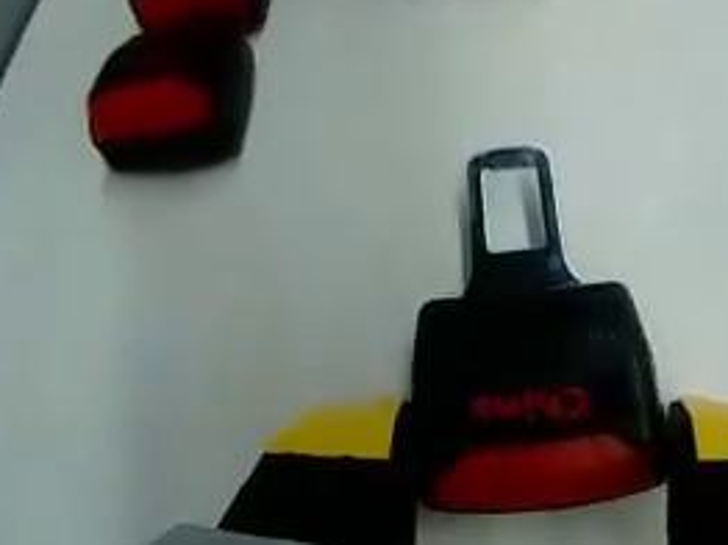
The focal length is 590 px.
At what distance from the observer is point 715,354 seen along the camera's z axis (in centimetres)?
11.7

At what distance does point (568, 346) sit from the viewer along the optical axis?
0.109 meters

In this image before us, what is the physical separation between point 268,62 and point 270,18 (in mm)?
23

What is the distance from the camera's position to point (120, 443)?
147mm

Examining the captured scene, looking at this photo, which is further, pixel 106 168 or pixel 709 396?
pixel 106 168

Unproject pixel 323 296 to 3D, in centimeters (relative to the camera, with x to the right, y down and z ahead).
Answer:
(-1.0, 0.6, 14.9)

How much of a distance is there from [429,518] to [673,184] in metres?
0.103

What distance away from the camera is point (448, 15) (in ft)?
0.584

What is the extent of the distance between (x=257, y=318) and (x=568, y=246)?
8.1 cm

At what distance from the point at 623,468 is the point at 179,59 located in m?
0.155

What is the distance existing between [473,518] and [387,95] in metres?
0.119

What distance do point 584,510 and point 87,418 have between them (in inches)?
5.15

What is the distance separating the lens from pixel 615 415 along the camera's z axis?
0.098m

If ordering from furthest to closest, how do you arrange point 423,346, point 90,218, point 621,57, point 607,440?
point 90,218
point 621,57
point 423,346
point 607,440

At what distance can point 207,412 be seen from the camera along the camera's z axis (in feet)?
0.474

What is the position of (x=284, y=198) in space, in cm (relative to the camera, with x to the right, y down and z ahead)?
(-2.3, -2.0, 16.4)

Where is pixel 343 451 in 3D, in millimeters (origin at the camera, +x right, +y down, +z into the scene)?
(-5, 30, 96)

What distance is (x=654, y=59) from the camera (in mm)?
151

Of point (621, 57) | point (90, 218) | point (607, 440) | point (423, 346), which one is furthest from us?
point (90, 218)

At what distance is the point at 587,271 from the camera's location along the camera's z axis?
133 mm

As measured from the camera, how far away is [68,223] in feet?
0.600

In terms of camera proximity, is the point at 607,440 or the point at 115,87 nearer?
the point at 607,440

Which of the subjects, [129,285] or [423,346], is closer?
[423,346]
